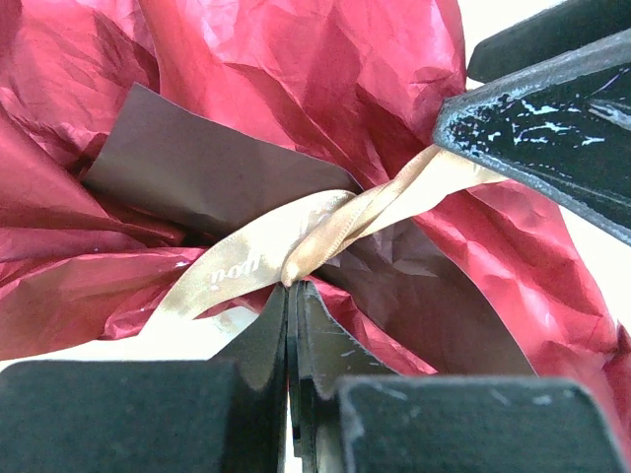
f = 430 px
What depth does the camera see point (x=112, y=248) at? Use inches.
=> 4.9
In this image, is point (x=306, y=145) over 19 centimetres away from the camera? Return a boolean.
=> False
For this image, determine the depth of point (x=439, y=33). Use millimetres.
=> 127
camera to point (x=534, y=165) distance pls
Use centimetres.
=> 11.2
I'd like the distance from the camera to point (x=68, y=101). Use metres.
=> 0.116
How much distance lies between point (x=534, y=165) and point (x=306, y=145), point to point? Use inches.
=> 2.7
